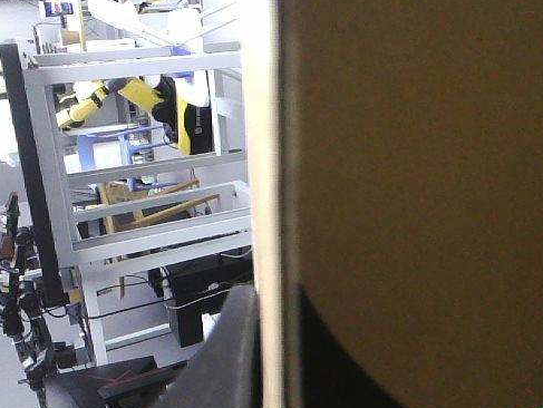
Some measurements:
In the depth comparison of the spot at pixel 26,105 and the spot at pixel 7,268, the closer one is the spot at pixel 26,105.
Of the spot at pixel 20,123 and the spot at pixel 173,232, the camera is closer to the spot at pixel 20,123.
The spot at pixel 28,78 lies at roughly 161 centimetres from the camera.
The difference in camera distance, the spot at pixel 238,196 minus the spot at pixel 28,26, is -131 centimetres.
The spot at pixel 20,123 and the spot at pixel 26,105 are 5 centimetres apart.
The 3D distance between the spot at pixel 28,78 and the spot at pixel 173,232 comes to 72 centimetres.
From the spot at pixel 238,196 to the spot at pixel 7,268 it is 132 centimetres.
